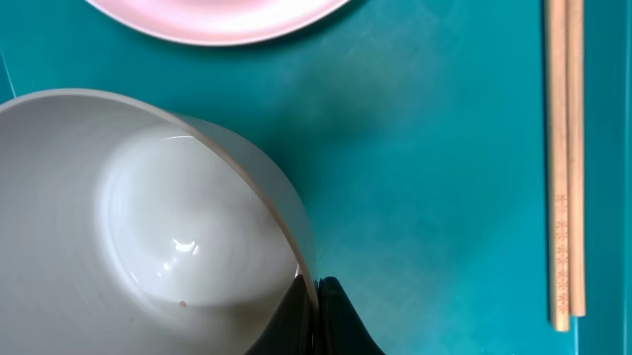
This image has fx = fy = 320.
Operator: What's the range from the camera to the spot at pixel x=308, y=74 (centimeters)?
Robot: Approx. 15.1 cm.
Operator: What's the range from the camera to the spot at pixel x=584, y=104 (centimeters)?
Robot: Approx. 14.3 cm.
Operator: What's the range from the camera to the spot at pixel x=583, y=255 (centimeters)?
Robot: Approx. 15.3 cm.
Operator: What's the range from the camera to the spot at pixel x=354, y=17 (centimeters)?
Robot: Approx. 14.5 cm.
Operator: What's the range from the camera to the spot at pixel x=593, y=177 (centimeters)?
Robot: Approx. 14.6 cm.
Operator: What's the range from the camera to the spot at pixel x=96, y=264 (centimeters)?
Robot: Approx. 13.1 cm.
